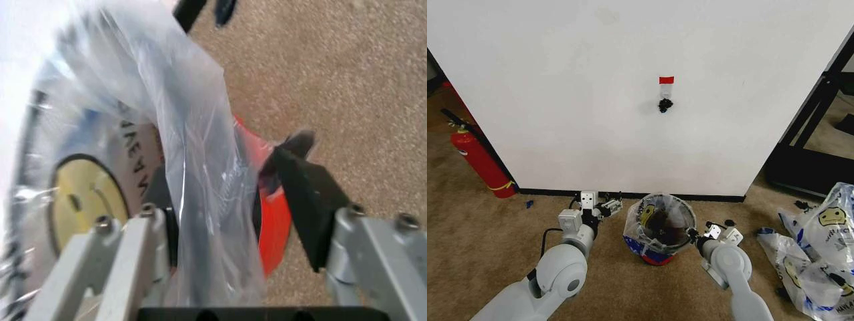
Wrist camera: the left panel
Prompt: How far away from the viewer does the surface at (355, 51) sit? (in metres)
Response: 0.28 m

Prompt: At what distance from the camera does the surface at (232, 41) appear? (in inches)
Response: 15 in

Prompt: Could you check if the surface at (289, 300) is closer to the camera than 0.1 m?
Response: no

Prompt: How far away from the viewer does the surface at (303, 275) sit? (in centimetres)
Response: 31 cm

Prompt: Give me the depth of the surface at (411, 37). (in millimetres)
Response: 249 mm

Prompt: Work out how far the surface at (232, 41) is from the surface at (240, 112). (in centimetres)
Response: 10 cm

